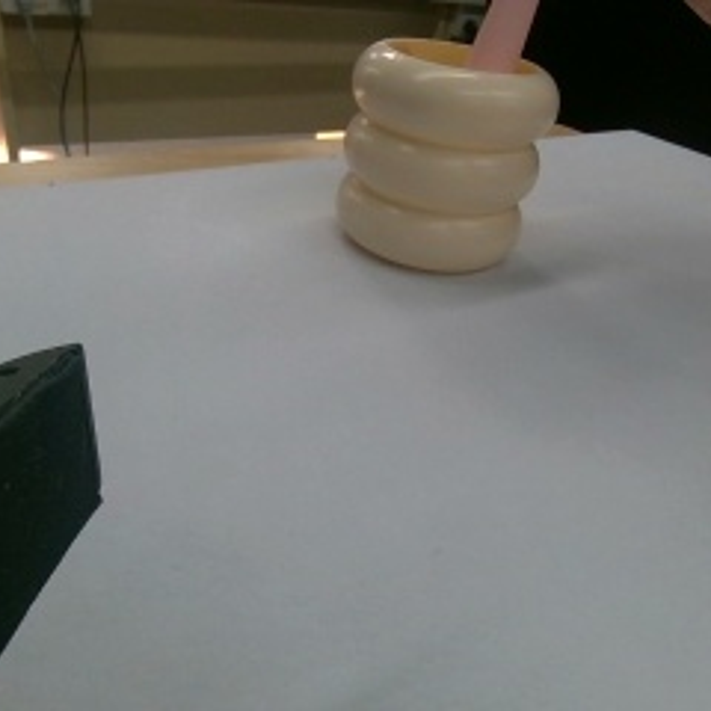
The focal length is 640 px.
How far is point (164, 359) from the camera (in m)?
0.244
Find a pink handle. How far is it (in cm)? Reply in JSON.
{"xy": [502, 31], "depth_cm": 30.3}
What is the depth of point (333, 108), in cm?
168.0
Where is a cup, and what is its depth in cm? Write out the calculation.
Location: (448, 158)
Endpoints: (345, 136), (536, 178)
Span in the image = √((536 − 345)² + (178 − 136)²) = 196 px
True span ≈ 9.8 cm
Depth = focal length × true span / span in the image = 640 × 9.8 / 196 = 32.0 cm
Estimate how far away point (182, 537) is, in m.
0.178
